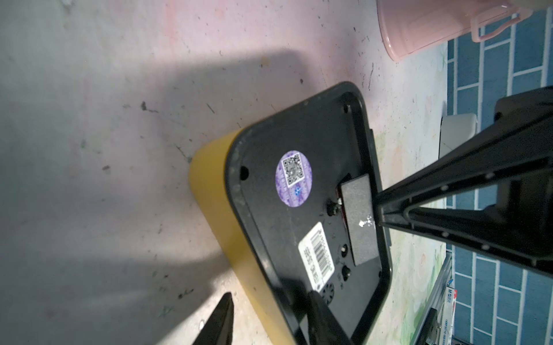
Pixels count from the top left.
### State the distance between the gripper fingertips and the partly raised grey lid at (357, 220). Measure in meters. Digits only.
0.064

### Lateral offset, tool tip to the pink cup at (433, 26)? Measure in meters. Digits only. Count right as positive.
0.156

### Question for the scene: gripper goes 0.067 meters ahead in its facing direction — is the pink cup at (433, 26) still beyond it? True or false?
true

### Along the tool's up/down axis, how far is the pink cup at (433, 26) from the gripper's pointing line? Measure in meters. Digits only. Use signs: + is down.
-0.129

